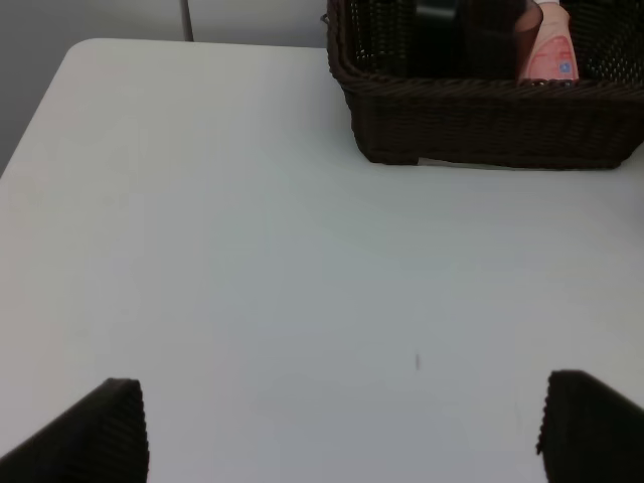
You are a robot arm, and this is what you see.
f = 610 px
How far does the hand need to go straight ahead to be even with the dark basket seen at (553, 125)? ~382 mm
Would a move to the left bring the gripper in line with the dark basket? no
